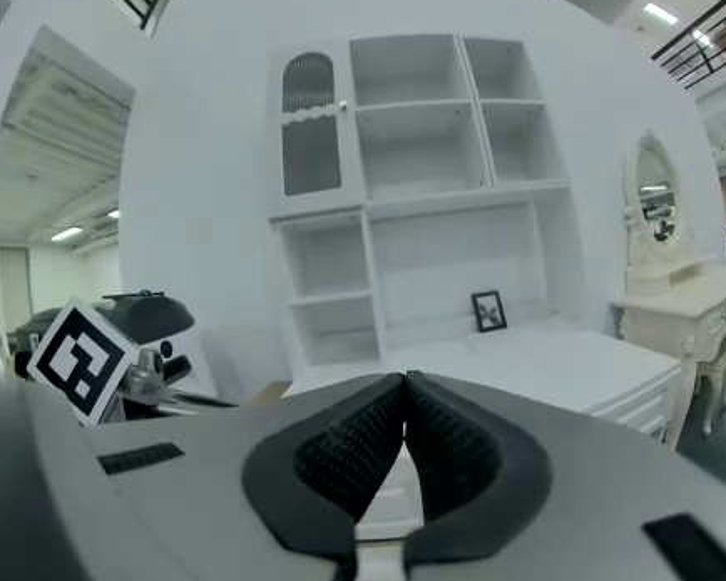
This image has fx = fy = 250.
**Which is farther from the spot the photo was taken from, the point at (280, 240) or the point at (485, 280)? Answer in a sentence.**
For the point at (280, 240) versus the point at (485, 280), the deeper object is the point at (485, 280).

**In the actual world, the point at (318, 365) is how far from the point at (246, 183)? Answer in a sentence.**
Between the point at (318, 365) and the point at (246, 183), the distance is 32.9 in.

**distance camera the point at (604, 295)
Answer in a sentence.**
The point at (604, 295) appears at a camera distance of 36.1 in.

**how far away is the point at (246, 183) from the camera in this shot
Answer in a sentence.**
The point at (246, 183) is at a depth of 41.2 in.

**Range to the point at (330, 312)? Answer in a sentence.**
The depth at the point at (330, 312) is 41.0 in.

